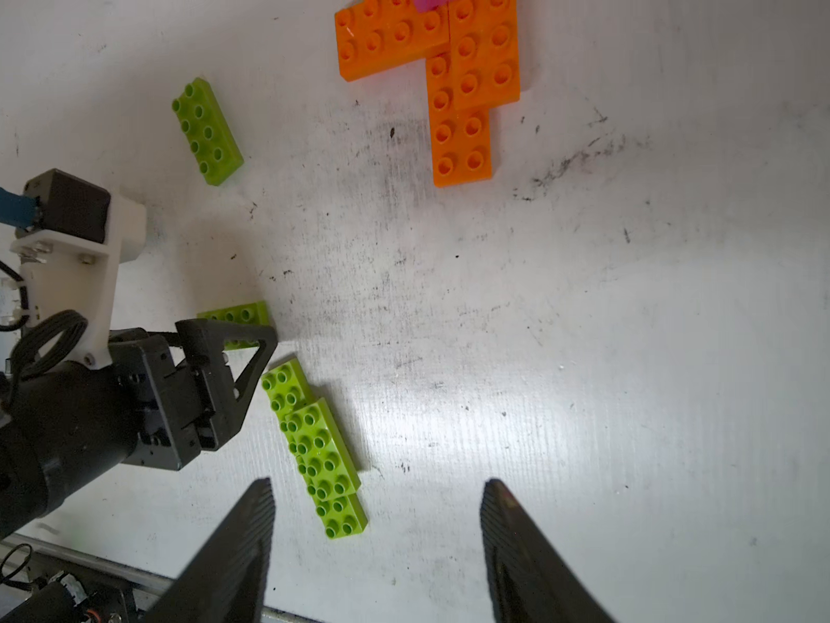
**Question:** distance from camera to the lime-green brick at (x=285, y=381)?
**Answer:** Roughly 0.251 meters.

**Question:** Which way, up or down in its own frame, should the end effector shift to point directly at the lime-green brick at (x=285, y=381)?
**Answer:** Down.

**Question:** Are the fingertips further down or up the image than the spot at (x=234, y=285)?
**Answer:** Down.

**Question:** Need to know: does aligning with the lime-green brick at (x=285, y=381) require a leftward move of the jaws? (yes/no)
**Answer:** Yes.

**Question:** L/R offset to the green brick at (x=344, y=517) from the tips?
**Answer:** 0.026 meters left.

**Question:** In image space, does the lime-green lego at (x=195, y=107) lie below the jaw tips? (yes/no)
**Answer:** No.

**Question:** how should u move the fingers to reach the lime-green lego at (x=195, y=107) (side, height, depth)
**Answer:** 0.133 meters left, 0.094 meters up and 0.217 meters forward.

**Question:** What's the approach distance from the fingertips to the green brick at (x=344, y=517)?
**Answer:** Roughly 0.100 meters.

